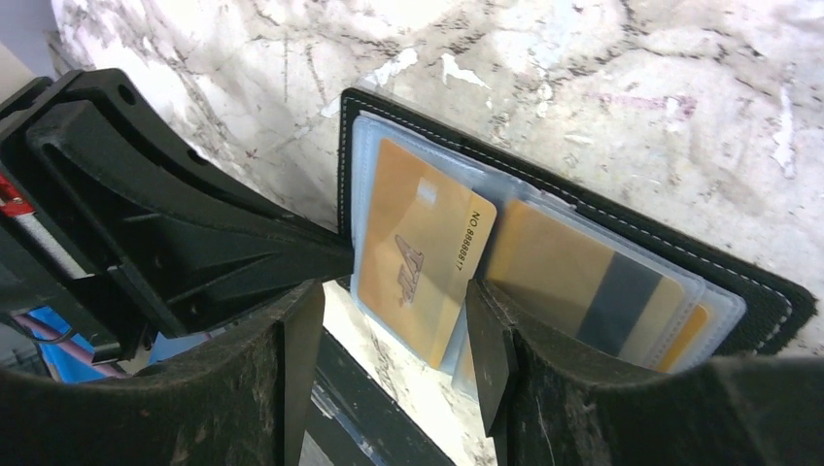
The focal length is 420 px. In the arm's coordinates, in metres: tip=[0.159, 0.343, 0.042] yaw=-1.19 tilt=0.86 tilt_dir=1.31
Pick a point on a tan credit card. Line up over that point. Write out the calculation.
Tan credit card: pixel (430, 220)
Where the gripper would land: (431, 268)
Error right in the image ≈ -0.001 m
Error up in the image ≈ 0.020 m
Image right, in the arm's axes = (cos(yaw), sin(yaw)) = (cos(-1.19), sin(-1.19)) = (0.372, -0.928)
Image up, in the arm's axes = (-sin(yaw), cos(yaw)) = (0.928, 0.372)
Move = error right × image right + error up × image up = -0.001 × (0.372, -0.928) + 0.020 × (0.928, 0.372) = (0.018, 0.008) m
Target = tip + move = (0.159, 0.343) + (0.018, 0.008) = (0.177, 0.351) m
Length of the move = √(0.018² + 0.008²) = 0.01970 m
Lined up to begin with (within 0.02 m)? 0.01970 < 0.02, so yes
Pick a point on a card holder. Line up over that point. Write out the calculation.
Card holder: pixel (779, 301)
Where the gripper would land: (431, 268)
Error right in the image ≈ 0.100 m
Error up in the image ≈ 0.023 m, ignoring height (the point only appears below the landing spot because of the viewpoint)
Image right, in the arm's axes = (cos(yaw), sin(yaw)) = (cos(-1.19), sin(-1.19)) = (0.372, -0.928)
Image up, in the arm's axes = (-sin(yaw), cos(yaw)) = (0.928, 0.372)
Move = error right × image right + error up × image up = 0.100 × (0.372, -0.928) + 0.023 × (0.928, 0.372) = (0.059, -0.084) m
Target = tip + move = (0.159, 0.343) + (0.059, -0.084) = (0.218, 0.259) m
Length of the move = √(0.059² + (-0.084)²) = 0.103 m
Lined up to begin with (within 0.02 m)? 0.103 ≥ 0.02, so no
